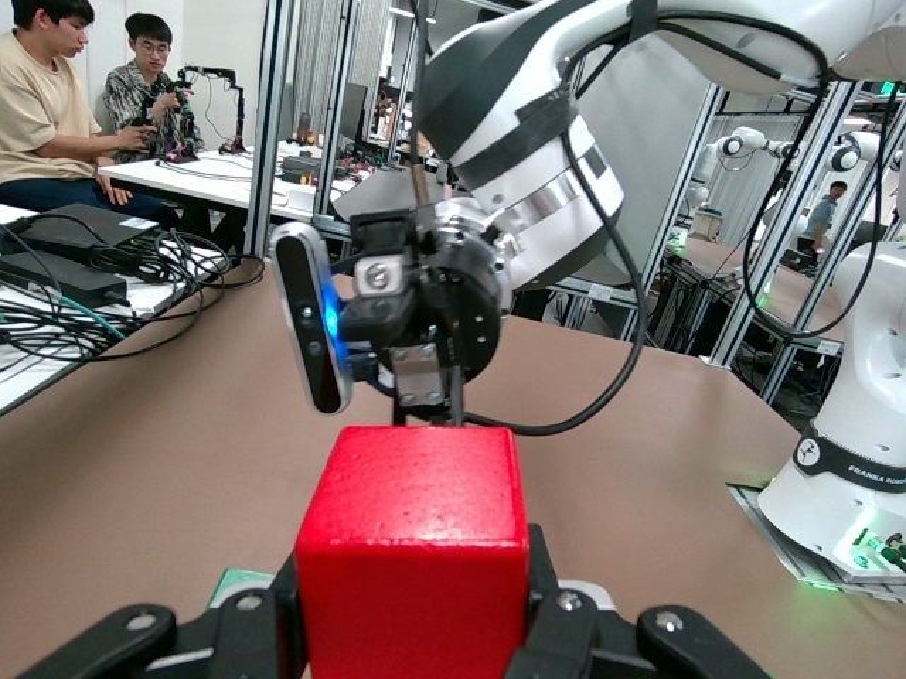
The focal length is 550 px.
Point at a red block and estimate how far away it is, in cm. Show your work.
Location: (414, 541)
Edge pixels: (295, 553), (527, 553)
Span in the image = 527 - 295 = 232 px
True span: about 4.8 cm
Distance = focal length * true span / span in the image = 550 * 4.8 / 232 = 11.4 cm
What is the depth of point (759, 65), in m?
0.403
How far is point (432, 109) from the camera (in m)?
0.364
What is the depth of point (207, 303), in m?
1.009
